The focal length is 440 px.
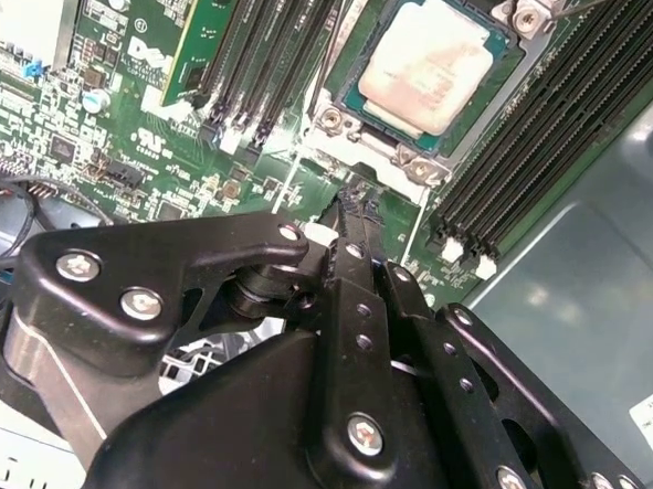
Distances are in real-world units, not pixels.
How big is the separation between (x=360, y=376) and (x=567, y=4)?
17.1 cm

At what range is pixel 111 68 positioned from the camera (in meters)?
0.189

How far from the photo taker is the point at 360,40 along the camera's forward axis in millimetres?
176

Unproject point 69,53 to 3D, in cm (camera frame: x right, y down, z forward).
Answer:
(-11.0, -8.2, 18.5)

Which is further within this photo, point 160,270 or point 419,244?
point 419,244

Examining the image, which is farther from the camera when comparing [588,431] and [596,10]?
[596,10]

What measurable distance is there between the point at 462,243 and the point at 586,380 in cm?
7.8

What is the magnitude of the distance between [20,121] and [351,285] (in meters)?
0.195

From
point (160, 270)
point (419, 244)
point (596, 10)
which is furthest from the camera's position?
point (419, 244)

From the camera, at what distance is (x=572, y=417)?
3.84 inches

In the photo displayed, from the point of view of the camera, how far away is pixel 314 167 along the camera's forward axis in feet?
0.684

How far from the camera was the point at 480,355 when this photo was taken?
0.356 ft

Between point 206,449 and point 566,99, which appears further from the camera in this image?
point 566,99

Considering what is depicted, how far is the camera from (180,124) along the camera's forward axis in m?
0.201

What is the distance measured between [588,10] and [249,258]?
0.164 metres

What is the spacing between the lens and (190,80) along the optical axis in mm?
170

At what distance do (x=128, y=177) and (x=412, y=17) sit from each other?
0.485 ft

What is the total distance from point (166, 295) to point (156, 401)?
0.060 feet

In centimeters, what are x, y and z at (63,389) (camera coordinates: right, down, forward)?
(-3.8, 2.1, 6.2)

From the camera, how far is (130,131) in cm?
20.4

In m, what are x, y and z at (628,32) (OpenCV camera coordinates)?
(0.117, -0.082, 0.170)

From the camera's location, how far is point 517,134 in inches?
7.63

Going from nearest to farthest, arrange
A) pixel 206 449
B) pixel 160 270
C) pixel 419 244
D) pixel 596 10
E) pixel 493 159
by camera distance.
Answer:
pixel 206 449 → pixel 160 270 → pixel 596 10 → pixel 493 159 → pixel 419 244
